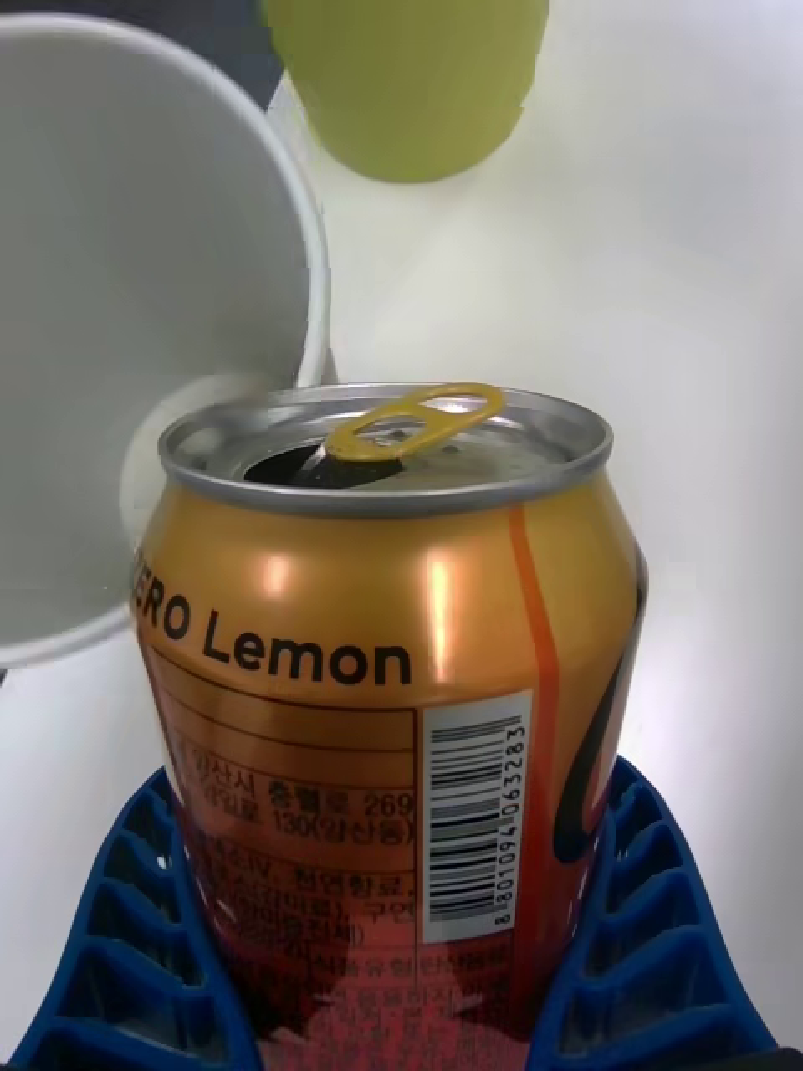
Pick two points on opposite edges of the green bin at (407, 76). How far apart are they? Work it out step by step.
True span ≈ 15.1 cm
Opposite edges: (296, 92), (527, 92)
Span in the image = 527 - 296 = 231 px
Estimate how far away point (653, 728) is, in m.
0.390
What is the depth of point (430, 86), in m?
0.358
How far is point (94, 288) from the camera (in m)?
0.326
